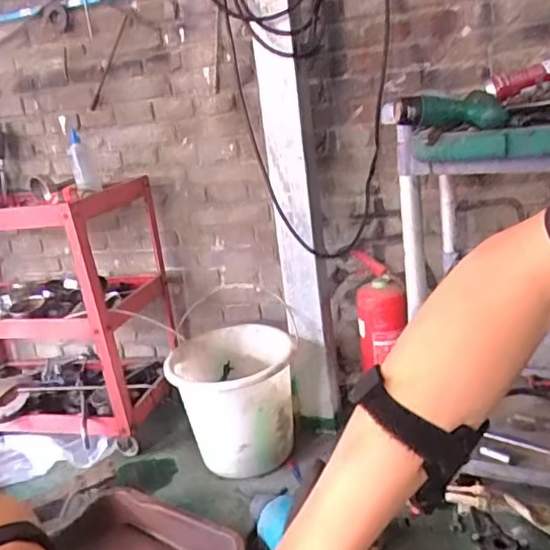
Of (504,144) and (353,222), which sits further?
(353,222)

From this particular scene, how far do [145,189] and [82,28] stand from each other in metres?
0.600

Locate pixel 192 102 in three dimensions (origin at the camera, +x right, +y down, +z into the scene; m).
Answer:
(-0.256, -0.532, 1.809)

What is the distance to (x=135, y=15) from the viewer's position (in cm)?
182.2

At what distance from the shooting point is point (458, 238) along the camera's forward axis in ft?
5.360

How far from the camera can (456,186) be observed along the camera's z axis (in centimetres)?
159.6

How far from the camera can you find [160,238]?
1.903 metres

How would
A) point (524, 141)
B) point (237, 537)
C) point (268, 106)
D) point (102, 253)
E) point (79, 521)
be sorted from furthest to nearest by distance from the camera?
point (102, 253)
point (268, 106)
point (79, 521)
point (237, 537)
point (524, 141)

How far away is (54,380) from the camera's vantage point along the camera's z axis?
1.994 metres

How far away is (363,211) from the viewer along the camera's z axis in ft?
5.604

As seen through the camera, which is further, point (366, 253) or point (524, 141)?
point (366, 253)

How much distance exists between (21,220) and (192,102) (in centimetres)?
63.5

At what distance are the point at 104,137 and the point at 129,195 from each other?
278 mm

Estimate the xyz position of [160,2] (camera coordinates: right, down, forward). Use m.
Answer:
(-0.353, -0.839, 1.804)

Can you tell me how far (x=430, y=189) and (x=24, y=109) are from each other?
52.34 inches

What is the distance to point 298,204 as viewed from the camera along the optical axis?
152.8 centimetres

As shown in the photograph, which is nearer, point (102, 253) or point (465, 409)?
point (465, 409)

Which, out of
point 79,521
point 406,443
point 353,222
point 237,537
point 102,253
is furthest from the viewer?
point 102,253

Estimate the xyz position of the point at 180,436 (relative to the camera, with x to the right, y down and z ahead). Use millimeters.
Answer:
(-283, 485, 1763)

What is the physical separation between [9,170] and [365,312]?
128.3cm

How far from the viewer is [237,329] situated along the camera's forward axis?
173.7 cm

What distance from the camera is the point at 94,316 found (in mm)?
1566

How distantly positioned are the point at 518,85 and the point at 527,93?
28 millimetres
